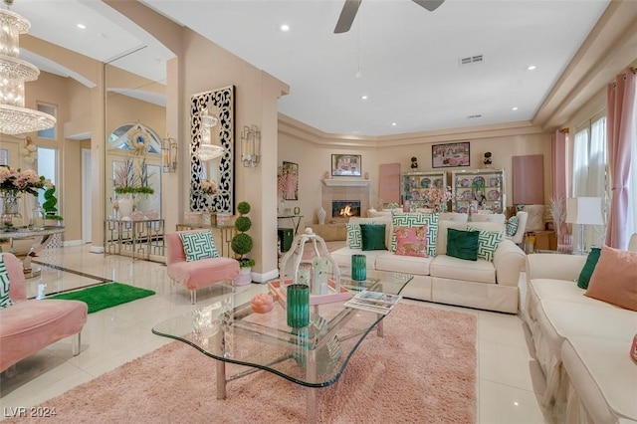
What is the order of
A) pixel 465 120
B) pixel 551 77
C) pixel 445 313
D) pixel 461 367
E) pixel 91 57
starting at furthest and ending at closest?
pixel 465 120, pixel 91 57, pixel 551 77, pixel 445 313, pixel 461 367

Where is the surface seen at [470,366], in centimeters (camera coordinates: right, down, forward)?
(106, 108, 204)

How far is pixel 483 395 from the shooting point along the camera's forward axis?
175 cm

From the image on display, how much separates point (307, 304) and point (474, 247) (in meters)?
2.53

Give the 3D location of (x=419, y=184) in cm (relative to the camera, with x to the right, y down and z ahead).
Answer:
(283, -77, 817)

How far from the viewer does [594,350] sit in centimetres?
134

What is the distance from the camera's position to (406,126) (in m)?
7.60

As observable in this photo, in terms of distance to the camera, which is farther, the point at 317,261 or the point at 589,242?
the point at 589,242

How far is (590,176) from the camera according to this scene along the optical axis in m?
4.64

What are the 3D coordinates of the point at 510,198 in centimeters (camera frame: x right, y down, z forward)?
(476, -33, 724)

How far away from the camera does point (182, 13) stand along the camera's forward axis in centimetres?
300

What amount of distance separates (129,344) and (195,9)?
3174 millimetres

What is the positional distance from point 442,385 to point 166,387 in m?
1.71

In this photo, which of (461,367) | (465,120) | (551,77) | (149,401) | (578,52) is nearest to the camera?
(149,401)

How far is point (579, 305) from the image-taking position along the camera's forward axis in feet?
6.17

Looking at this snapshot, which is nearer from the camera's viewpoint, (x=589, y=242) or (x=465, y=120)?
(x=589, y=242)

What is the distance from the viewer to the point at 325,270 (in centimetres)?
207

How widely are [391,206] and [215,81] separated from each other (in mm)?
5225

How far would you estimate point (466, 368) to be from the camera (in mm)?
2008

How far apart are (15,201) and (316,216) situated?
599 centimetres

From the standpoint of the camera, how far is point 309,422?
1.43 m

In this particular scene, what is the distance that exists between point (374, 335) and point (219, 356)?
1409 millimetres
